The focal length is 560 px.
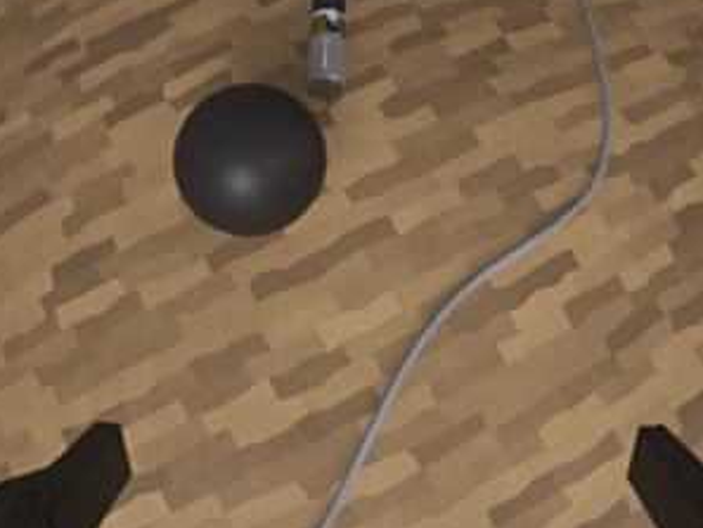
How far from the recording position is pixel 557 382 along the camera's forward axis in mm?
249

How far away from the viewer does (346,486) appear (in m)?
0.231

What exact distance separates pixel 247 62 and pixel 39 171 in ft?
0.417

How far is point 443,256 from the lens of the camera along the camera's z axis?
0.262m

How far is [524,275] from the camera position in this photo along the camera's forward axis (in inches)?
10.28

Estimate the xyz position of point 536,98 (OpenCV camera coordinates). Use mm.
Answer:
(100, -92, 286)

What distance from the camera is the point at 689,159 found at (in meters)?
0.281

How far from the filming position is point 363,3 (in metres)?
0.298

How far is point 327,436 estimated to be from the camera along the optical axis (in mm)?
241

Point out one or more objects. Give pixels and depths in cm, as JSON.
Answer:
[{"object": "ball", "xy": [249, 159], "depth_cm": 20.4}, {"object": "battery", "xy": [327, 43], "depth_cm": 26.9}]

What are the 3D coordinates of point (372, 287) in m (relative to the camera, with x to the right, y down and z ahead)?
(0.010, 0.011, 0.258)

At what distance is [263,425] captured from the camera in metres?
0.241
